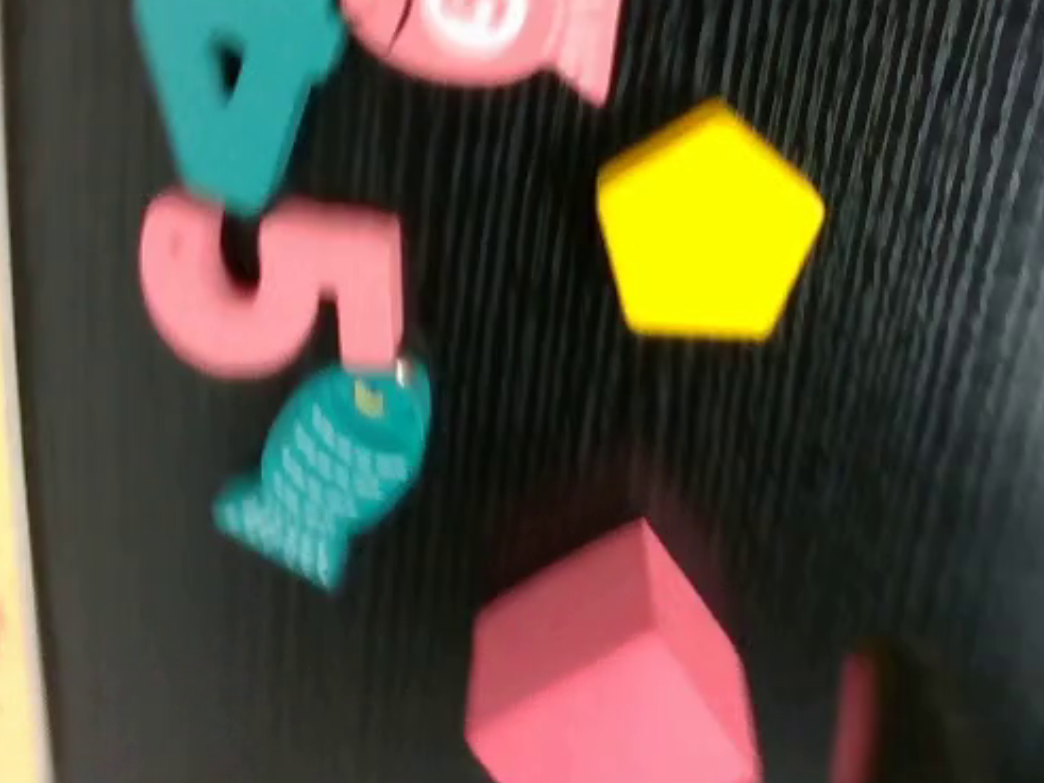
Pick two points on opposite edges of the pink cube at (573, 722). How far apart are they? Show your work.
True size ≈ 4.8 cm
Edge pixels: (488, 770), (728, 637)
Apparent size = sqrt((728 - 488)^2 + (770 - 637)^2) = 274 px
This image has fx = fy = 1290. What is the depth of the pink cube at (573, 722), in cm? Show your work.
Depth = focal length * true size / apparent size = 1290 * 4.8 / 274 = 22.6 cm
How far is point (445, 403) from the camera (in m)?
0.218
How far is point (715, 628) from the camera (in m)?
0.232
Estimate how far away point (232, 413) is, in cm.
22.1
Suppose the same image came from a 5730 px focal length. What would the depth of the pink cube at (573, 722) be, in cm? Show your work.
Depth = focal length * true size / apparent size = 5730 * 4.8 / 274 = 100.4 cm
